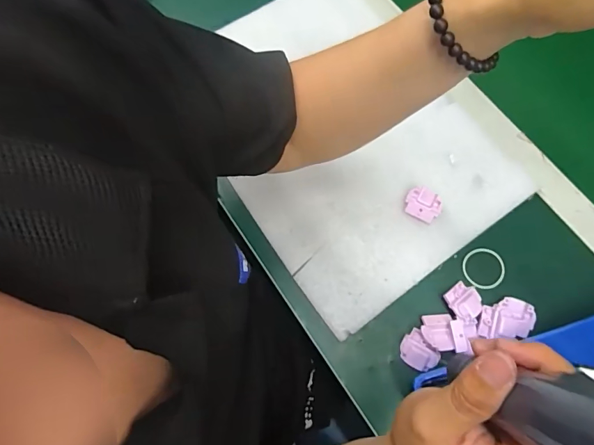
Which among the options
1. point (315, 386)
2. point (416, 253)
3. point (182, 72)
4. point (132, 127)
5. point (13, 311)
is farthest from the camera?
point (315, 386)

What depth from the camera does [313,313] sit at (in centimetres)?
42.1

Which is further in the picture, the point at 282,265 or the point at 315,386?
the point at 315,386

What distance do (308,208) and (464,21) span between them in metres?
0.259

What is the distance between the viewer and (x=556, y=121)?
720 millimetres

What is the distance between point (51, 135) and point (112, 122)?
0.095ft

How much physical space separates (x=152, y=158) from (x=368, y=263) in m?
0.260

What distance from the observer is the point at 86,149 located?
20.7 centimetres

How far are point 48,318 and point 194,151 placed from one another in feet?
0.409

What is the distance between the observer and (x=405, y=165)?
1.458ft

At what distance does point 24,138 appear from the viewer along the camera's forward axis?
18.2cm

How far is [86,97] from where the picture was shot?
0.652 ft

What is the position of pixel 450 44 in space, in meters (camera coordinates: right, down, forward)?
(0.091, -0.106, 0.236)

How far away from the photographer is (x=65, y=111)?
193 millimetres

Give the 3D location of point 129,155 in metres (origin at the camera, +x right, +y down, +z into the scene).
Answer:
(-0.088, -0.036, 0.227)

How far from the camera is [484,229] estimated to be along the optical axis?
16.93 inches

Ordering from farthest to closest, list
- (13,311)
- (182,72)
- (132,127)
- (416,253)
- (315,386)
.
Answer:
1. (315,386)
2. (416,253)
3. (182,72)
4. (132,127)
5. (13,311)

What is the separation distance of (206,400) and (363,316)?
0.631 feet

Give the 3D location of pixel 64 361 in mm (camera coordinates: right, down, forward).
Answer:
(-104, 63, 194)

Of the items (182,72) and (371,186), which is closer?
(182,72)

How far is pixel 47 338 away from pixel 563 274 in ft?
1.478

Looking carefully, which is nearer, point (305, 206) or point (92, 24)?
point (92, 24)

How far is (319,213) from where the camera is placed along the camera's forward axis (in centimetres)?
45.0
